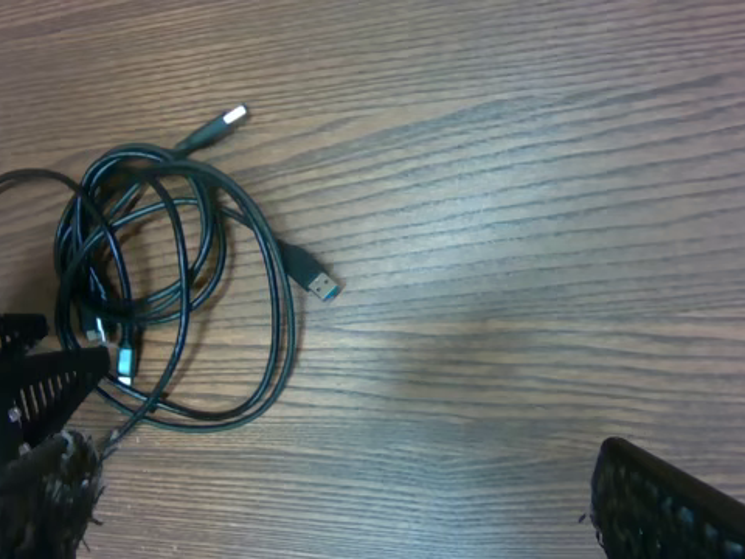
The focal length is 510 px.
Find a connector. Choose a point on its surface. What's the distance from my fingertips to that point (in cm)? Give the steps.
Where the fingertips would meet: pixel (352, 462), depth ≈ 9.5 cm
Connector: pixel (208, 134), depth ≈ 30.4 cm
Ahead = object depth - fingertip depth = 30.4 - 9.5 = 20.9 cm
Right of the fingertips ≈ -8.8 cm
Down from the fingertips ≈ -12.1 cm
Total distance = √(ahead² + right² + down²) = √(20.9² + (-8.8)² + (-12.1)²) = 25.7 cm
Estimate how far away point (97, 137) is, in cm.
32.5
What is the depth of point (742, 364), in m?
0.25
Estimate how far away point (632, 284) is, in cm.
25.7
